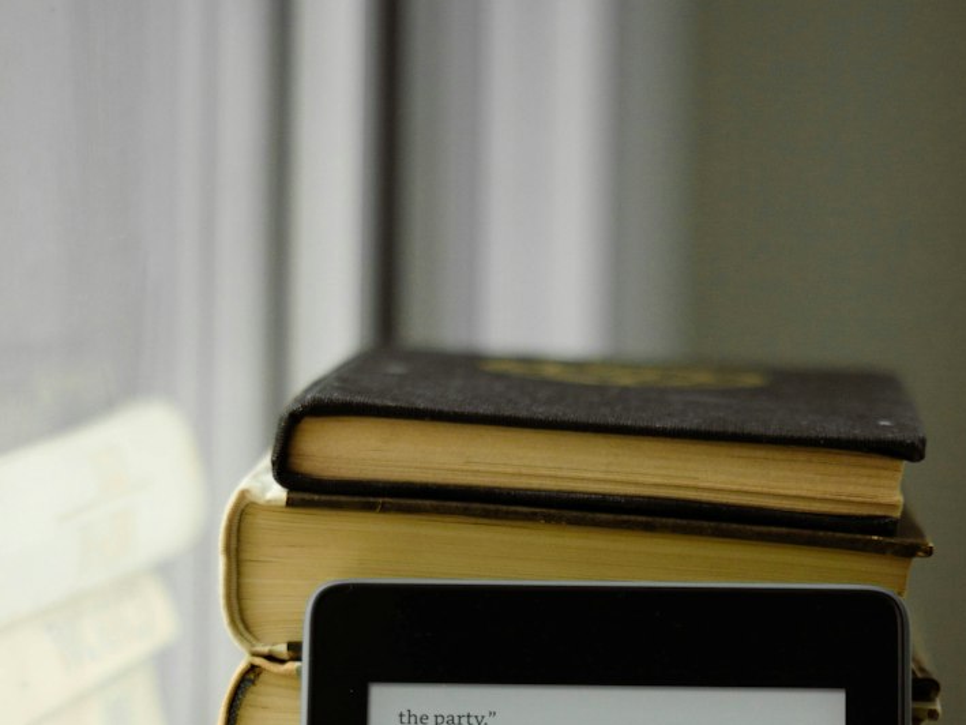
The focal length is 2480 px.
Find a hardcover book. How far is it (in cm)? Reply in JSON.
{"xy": [510, 547], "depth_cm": 49.8}
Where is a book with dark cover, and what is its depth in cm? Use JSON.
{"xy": [604, 434], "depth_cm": 48.8}
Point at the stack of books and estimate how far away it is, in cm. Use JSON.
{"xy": [495, 514], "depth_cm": 49.3}
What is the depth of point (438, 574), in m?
0.498
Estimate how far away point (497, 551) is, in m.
0.498
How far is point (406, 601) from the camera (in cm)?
48.4
